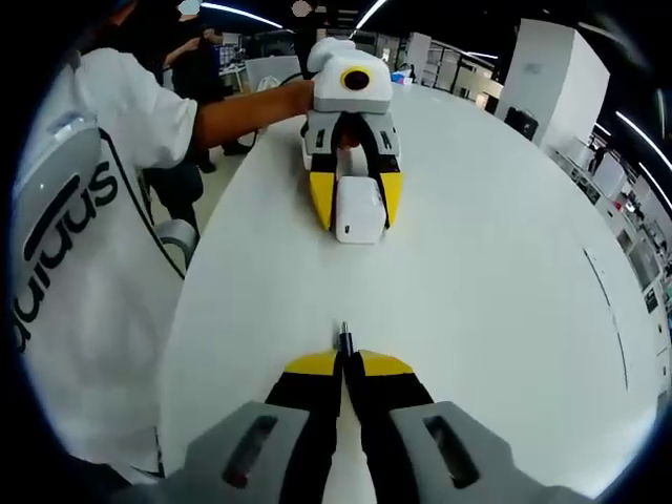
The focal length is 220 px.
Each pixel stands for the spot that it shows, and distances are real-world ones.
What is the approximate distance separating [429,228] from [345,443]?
19.1 cm

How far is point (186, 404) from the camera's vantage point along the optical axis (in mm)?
87

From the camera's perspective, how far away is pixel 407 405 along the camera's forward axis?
0.06 m

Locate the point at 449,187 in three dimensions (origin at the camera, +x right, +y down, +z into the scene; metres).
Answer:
(0.133, -0.091, 0.260)

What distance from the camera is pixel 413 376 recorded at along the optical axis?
3.27 inches

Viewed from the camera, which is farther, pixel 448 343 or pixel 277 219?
pixel 277 219

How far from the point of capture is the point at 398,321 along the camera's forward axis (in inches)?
5.60

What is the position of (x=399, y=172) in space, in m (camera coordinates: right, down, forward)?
(0.046, -0.076, 0.185)

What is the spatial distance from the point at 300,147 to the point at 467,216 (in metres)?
0.24

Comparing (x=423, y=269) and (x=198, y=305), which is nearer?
(x=198, y=305)

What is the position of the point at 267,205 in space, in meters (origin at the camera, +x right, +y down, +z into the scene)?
(-0.079, -0.050, 0.200)

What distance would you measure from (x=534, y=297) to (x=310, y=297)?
218mm

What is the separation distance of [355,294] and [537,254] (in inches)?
9.48

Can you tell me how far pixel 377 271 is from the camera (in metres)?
0.17

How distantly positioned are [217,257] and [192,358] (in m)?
0.08

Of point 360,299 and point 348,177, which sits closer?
point 360,299

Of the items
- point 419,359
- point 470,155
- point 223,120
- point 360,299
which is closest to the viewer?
point 419,359

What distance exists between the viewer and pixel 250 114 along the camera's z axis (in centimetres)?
24.8

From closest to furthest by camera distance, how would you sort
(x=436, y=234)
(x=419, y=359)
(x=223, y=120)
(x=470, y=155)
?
1. (x=419, y=359)
2. (x=436, y=234)
3. (x=223, y=120)
4. (x=470, y=155)

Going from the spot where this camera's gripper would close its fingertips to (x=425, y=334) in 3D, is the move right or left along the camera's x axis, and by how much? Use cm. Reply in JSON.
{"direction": "right", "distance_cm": 4.1}

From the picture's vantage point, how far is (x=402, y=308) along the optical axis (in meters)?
0.15

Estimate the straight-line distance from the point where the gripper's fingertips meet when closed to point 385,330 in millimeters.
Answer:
18

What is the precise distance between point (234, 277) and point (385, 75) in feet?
0.73

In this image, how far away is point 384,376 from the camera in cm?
8.6

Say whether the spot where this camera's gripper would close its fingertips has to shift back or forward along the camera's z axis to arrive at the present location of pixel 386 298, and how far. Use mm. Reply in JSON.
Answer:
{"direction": "forward", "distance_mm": 25}

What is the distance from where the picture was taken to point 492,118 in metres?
0.95

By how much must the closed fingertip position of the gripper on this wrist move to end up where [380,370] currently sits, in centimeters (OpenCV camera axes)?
(0.3, -0.4, -3.7)
